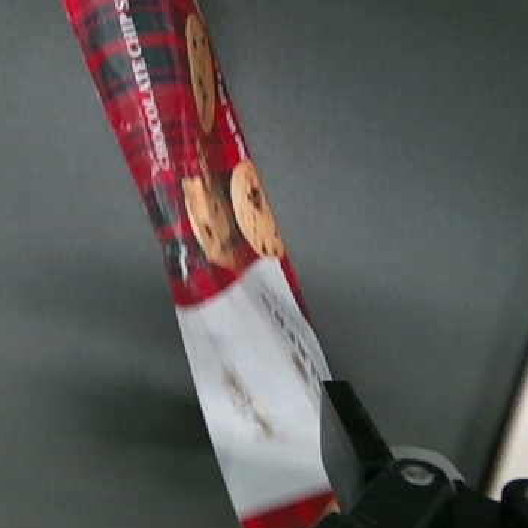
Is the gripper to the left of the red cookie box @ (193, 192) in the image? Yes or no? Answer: Yes
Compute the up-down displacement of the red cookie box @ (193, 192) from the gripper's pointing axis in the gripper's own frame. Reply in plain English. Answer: The tool-frame vertical offset from the gripper line to the red cookie box @ (193, 192) comes out to 5 cm up.
